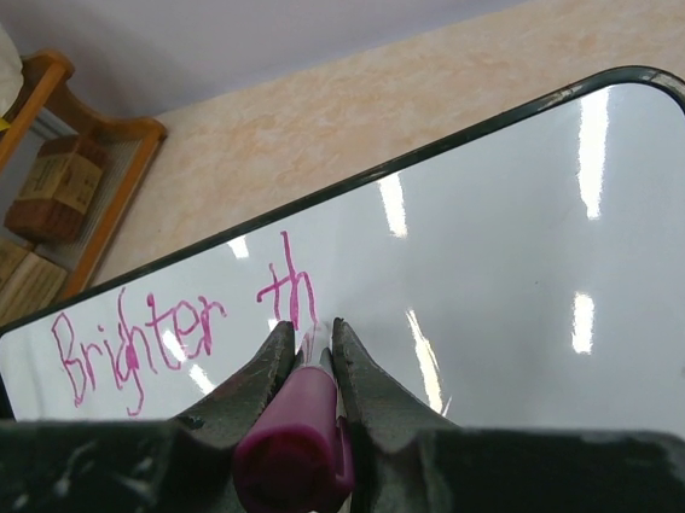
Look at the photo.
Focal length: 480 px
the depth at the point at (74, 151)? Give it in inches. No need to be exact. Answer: 26 inches.
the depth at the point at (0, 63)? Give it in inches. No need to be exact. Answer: 22 inches.
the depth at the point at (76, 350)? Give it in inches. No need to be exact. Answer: 11 inches.
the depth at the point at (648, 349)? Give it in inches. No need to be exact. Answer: 7 inches.
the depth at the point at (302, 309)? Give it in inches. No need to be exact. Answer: 9 inches.
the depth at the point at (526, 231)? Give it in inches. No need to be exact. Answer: 7 inches.
